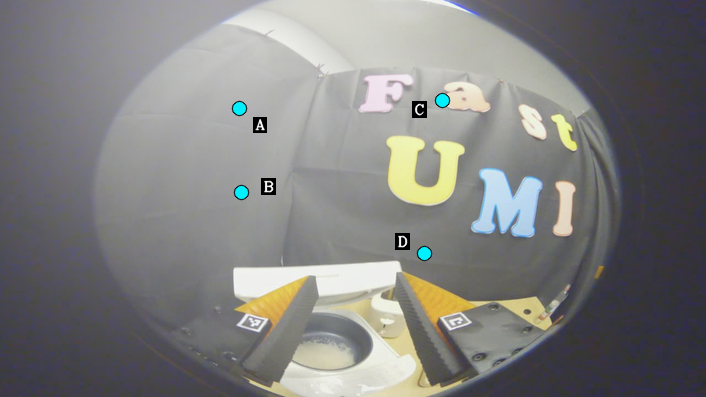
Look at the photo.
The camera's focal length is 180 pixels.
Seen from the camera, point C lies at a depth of 69.2 cm.
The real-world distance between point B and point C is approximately 110.5 cm.
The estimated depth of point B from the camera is 66.3 cm.
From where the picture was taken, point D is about 70.3 cm away.
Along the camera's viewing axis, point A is 56.1 cm out.
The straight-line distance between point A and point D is 111.2 cm.
